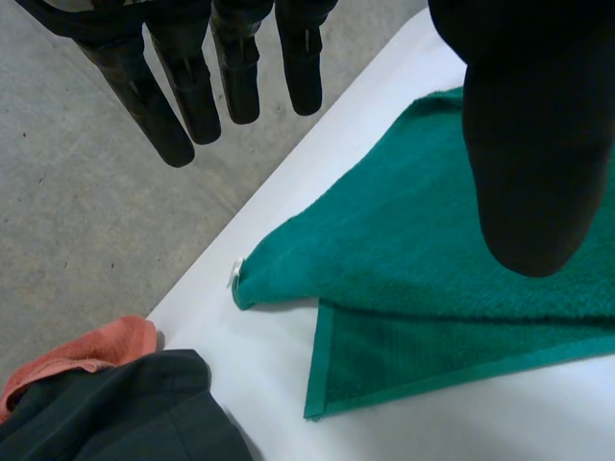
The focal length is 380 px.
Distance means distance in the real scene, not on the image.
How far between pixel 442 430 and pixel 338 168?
0.391 m

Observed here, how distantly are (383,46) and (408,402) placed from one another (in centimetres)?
86.4

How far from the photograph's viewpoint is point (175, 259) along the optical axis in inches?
26.50

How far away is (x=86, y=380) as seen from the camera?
343mm

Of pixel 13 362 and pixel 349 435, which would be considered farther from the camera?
pixel 13 362

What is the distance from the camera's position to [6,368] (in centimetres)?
56.0

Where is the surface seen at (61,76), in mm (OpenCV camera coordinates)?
(-373, -238, 565)

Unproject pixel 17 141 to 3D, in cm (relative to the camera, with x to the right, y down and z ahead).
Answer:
(-42.3, -13.4, 54.4)

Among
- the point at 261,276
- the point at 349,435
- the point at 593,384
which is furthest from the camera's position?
the point at 261,276

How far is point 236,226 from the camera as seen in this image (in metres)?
0.668

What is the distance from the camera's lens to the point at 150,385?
1.079 feet

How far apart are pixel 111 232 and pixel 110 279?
7.7cm

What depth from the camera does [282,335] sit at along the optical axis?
0.338 m

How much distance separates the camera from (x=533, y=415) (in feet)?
0.564

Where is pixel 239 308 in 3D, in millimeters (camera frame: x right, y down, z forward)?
(-76, 84, 420)

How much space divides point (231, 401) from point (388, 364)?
0.150 metres

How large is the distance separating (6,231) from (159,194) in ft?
0.725

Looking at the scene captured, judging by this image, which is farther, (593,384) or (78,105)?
(78,105)

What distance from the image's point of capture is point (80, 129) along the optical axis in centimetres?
58.3

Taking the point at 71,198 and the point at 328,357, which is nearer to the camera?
the point at 328,357

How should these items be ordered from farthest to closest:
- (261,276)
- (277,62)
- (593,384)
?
(277,62)
(261,276)
(593,384)

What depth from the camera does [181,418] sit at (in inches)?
10.35

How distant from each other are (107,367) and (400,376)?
0.286 metres
